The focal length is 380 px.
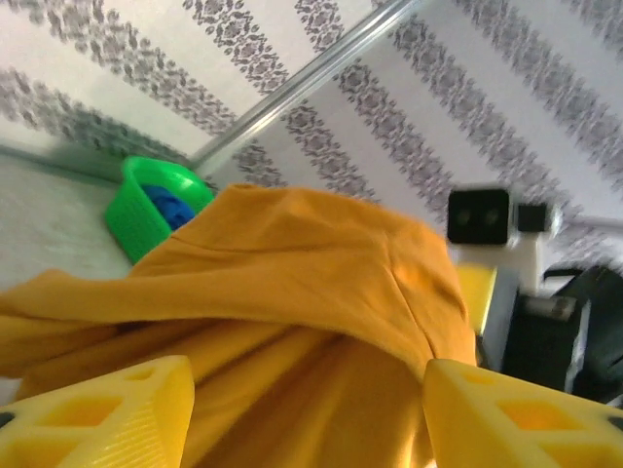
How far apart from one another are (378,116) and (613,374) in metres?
0.601

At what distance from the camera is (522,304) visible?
226 mm

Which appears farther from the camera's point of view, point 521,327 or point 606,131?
point 606,131

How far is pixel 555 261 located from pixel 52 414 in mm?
773

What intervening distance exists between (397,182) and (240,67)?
357 mm

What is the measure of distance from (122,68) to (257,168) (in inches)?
13.45

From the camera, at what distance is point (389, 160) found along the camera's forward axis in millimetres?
751

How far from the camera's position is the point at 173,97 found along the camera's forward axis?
64.0 centimetres

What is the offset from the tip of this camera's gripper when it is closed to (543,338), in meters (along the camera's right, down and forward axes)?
(0.129, 0.021, 0.113)

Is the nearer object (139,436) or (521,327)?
(139,436)

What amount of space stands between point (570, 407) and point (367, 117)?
2.465ft

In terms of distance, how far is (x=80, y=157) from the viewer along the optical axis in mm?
622

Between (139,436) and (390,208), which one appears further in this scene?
(390,208)

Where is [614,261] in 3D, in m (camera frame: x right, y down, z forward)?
(0.528, 0.042, 0.645)

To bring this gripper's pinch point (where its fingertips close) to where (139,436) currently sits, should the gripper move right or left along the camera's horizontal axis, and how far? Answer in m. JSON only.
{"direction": "left", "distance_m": 0.030}

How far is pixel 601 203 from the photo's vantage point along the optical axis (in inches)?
25.64

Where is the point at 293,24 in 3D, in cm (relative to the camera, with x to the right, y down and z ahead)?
(-2.0, -36.2, 65.0)

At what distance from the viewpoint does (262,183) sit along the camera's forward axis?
819 millimetres

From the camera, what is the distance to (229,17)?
0.560 metres

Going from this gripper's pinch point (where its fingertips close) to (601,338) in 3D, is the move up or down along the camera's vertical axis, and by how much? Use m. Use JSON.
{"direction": "down", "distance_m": 0.033}

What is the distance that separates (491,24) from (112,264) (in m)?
0.780

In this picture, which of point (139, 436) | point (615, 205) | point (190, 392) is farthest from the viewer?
point (615, 205)

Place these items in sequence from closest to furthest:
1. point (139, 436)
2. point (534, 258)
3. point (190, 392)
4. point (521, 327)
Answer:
point (139, 436)
point (190, 392)
point (521, 327)
point (534, 258)

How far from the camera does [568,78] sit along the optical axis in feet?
2.199

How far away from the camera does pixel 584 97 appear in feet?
2.174

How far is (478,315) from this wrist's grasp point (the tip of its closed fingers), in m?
0.113

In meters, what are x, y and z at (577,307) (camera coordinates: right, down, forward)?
(0.151, 0.039, 0.209)
